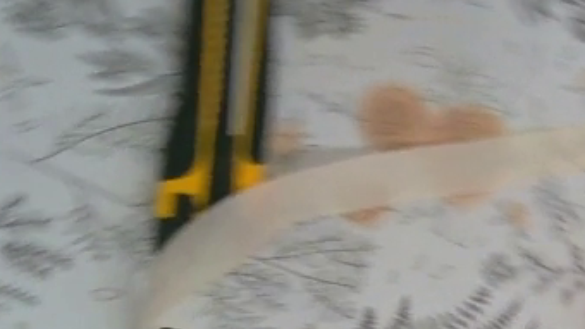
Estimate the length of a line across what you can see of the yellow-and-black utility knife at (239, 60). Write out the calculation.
Real size ≈ 3.1 cm
Edge pixels: (186, 53), (269, 65)
Size in pixels = sqrt((269 - 186)^2 + (65 - 53)^2) = 84 px
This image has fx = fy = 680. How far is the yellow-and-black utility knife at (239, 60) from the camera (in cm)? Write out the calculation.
Distance from the camera = focal length * real size / size in pixels = 680 * 3.1 / 84 = 25.1 cm
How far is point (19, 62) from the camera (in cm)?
23.8
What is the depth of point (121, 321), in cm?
27.3
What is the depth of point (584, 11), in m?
0.33
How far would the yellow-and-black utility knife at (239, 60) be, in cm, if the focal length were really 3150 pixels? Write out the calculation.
Distance from the camera = focal length * real size / size in pixels = 3150 * 3.1 / 84 = 116.2 cm
